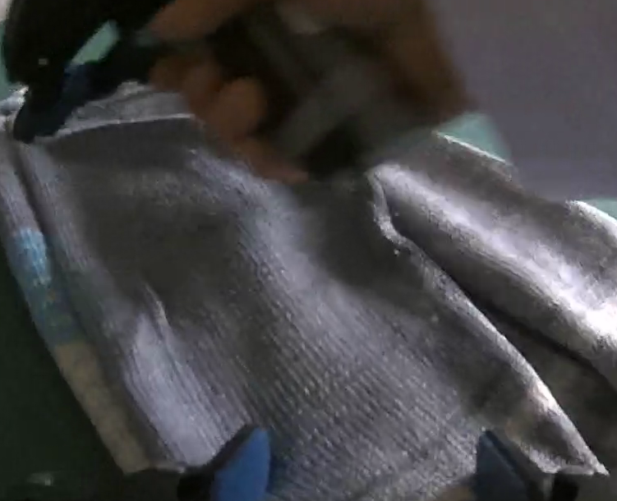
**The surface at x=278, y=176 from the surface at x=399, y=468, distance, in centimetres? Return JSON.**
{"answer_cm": 10.1}

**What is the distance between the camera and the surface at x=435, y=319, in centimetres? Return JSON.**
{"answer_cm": 19.7}

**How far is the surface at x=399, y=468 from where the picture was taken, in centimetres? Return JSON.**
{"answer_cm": 15.5}

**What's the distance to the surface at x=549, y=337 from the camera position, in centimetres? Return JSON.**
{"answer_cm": 19.1}

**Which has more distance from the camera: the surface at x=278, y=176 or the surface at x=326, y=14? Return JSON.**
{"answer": "surface at x=278, y=176"}

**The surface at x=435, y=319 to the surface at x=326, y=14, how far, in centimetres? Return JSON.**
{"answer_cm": 10.3}

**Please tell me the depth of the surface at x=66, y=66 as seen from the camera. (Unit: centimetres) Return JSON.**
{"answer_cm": 23.6}

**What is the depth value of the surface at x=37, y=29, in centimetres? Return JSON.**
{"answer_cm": 21.0}

